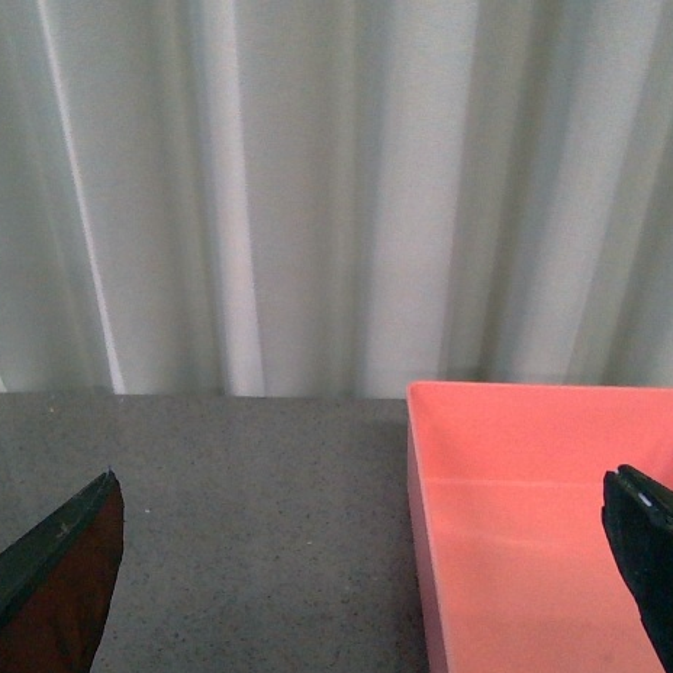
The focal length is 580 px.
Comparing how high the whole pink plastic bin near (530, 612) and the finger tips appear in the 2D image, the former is lower.
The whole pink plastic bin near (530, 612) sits 0.39 m from the gripper's fingertips.
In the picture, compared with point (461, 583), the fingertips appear higher.
